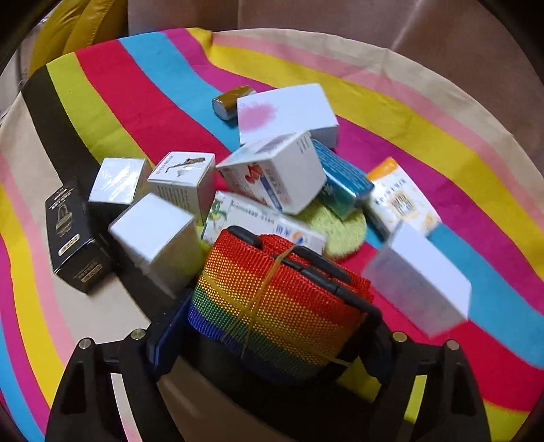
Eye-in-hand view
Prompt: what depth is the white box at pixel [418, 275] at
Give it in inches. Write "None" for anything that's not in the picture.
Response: roughly 4.2 in

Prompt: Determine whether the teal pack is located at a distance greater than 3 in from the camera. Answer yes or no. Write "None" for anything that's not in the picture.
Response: yes

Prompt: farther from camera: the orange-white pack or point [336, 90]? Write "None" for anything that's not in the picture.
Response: point [336, 90]

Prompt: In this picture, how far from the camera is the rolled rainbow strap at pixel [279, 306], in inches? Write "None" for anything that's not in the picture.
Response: roughly 2.9 in

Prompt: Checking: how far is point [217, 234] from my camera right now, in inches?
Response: roughly 4.7 in

